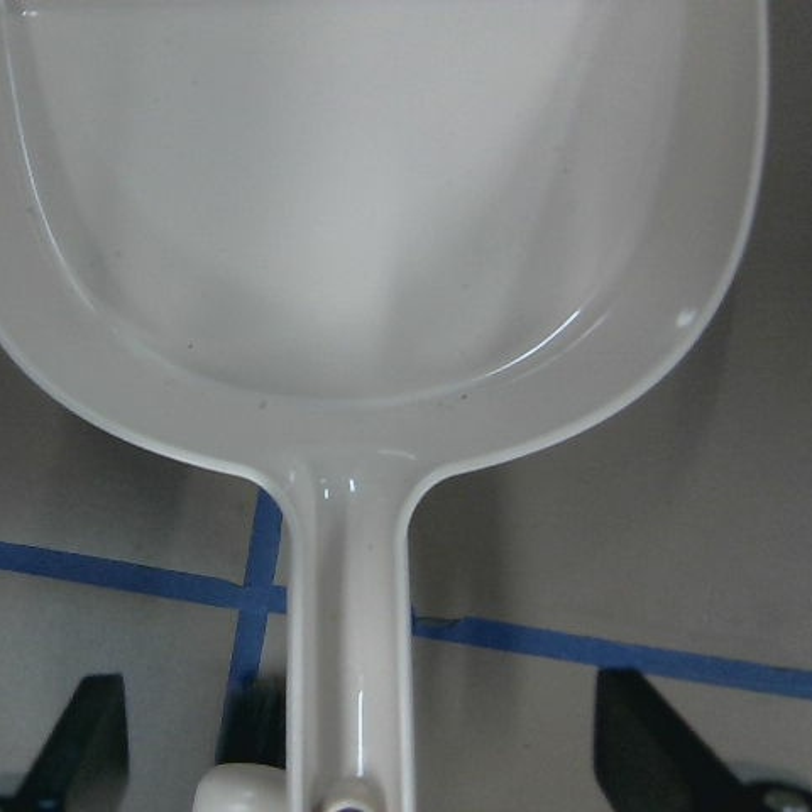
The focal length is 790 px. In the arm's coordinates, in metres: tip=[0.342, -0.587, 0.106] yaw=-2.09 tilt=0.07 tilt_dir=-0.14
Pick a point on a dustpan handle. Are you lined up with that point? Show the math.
Dustpan handle: at (349, 677)
Where the gripper would land: (353, 639)
Offset right in the image ≈ -0.002 m
Offset up in the image ≈ -0.009 m
Image right, in the arm's axes = (cos(yaw), sin(yaw)) = (cos(-2.09), sin(-2.09)) = (-0.496, -0.868)
Image up, in the arm's axes = (-sin(yaw), cos(yaw)) = (0.868, -0.496)
Move = offset right × image right + offset up × image up = -0.002 × (-0.496, -0.868) + (-0.009) × (0.868, -0.496) = (-0.007, 0.006) m
New position = tip + move = (0.342, -0.587) + (-0.007, 0.006) = (0.335, -0.581) m
Length of the move = √((-0.007)² + 0.006²) = 0.009 m
Lined up (within 0.02 m)? 0.009 < 0.02, so yes
